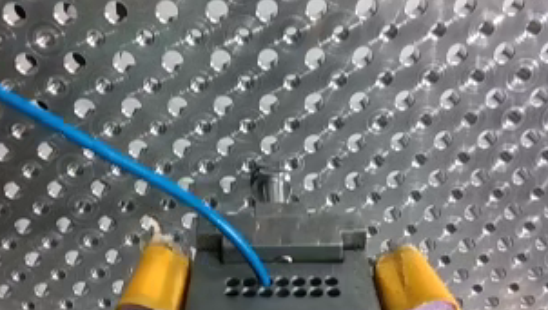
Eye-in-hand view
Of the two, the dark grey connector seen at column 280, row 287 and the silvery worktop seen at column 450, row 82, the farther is the silvery worktop.
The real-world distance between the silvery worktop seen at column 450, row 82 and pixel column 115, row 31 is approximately 14.4 centimetres.
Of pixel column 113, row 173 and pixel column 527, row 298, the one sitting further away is pixel column 527, row 298.
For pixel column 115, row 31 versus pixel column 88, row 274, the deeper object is pixel column 88, row 274.
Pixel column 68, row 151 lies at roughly 24.9 centimetres from the camera.
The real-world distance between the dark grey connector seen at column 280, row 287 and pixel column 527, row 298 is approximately 23.7 centimetres.
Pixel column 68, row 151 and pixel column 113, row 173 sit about 2.2 centimetres from each other.
